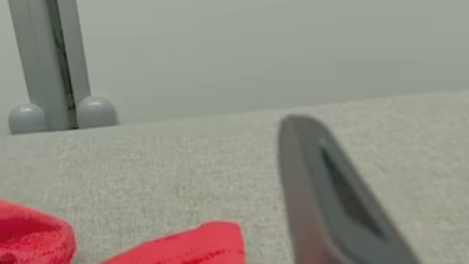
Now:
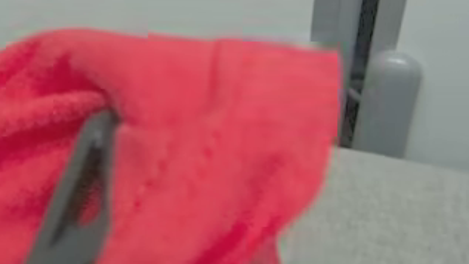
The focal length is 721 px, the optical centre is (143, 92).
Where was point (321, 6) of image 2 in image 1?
[31, 79]
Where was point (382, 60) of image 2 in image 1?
[84, 104]
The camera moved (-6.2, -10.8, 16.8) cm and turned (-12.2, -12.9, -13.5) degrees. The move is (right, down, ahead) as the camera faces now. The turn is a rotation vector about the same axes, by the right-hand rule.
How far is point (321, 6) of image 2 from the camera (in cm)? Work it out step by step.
Match in image 1: (31, 79)
Lens distortion: small
Without the rotation = (31, 79) rotated by (12.2, 12.9, 13.5) degrees = (217, -83)
Disparity in x = 217 - 321 = -104 px
Pixels from centre = 217 - 143 = 74 px
Depth = (focal length * move right - pixels from centre * move ahead) / disparity = (721 * (-6.2) - 74 * 16.8) / (-104) = (-4470.2 - 1243.2) / (-104) = -5713.4 / (-104) = 54.9 cm
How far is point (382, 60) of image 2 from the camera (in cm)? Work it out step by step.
Match in image 1: (84, 104)
Lens distortion: small
Without the rotation = (84, 104) rotated by (12.2, 12.9, 13.5) degrees = (264, -46)
Disparity in x = 264 - 382 = -118 px
Pixels from centre = 264 - 143 = 121 px
Depth = (focal length * move right - pixels from centre * move ahead) / disparity = (721 * (-6.2) - 121 * 16.8) / (-118) = (-4470.2 - 2032.8) / (-118) = -6503 / (-118) = 55.1 cm
